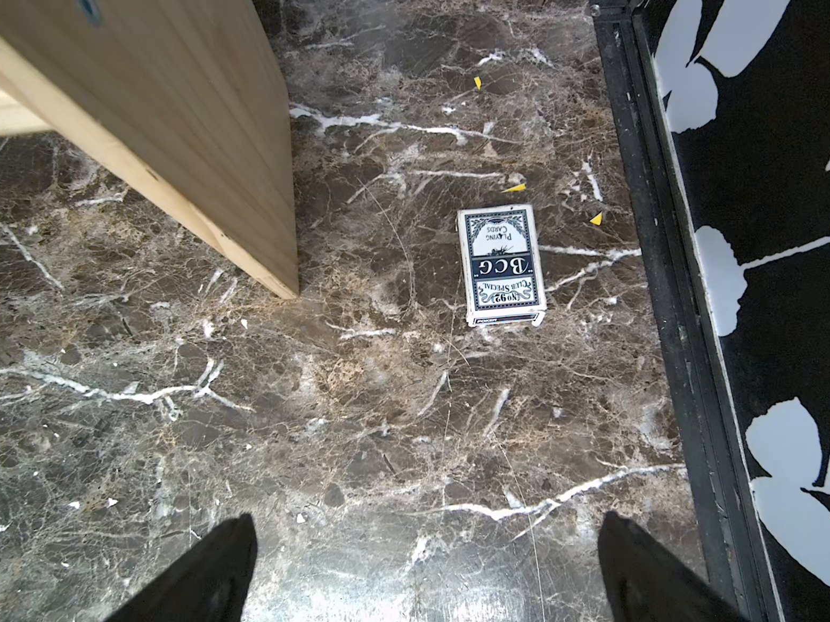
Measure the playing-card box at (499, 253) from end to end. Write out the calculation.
Real span ≈ 9.5 cm
Edge pixels: (495, 207), (507, 322)
Span in pixels = √((507 − 495)² + (322 − 207)²) = 116 px
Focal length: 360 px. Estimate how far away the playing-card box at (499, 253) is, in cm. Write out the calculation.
Distance from the camera = focal length × real span ÷ span in pixels = 360 × 9.5 ÷ 116 = 29.5 cm
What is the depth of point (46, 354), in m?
0.30
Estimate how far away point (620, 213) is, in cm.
33.5
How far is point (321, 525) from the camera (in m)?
0.28
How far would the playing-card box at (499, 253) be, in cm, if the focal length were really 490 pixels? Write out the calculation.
Distance from the camera = focal length × real span ÷ span in pixels = 490 × 9.5 ÷ 116 = 40.1 cm
